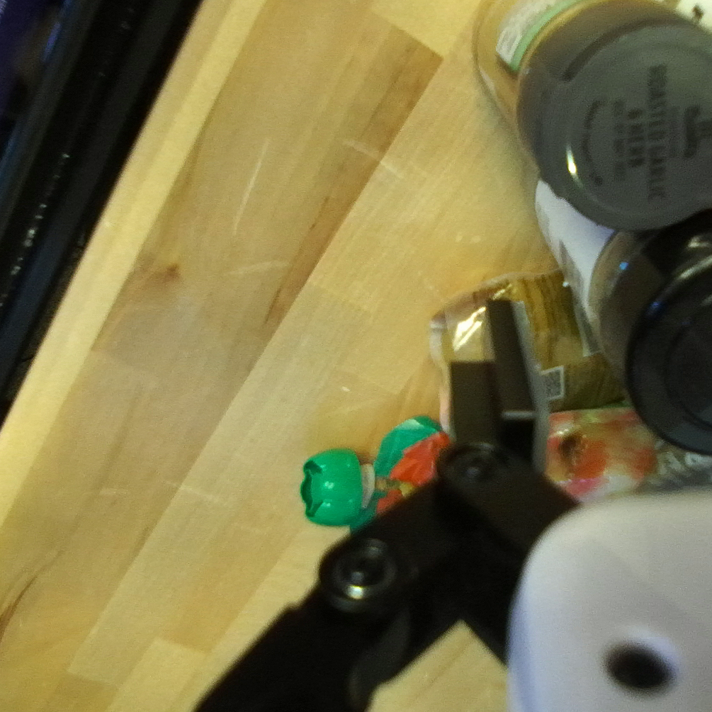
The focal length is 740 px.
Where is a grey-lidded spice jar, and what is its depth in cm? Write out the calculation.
Pixel: (622, 88)
Endpoints: (554, 188), (662, 5)
Size in pixels = √((662 - 554)² + (188 - 5)²) = 212 px
Actual size ≈ 3.9 cm
Distance from the camera = focal length × actual size / size in pixels = 740 × 3.9 / 212 = 13.6 cm
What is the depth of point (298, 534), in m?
0.336
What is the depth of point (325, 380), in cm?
29.7
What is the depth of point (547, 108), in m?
0.140
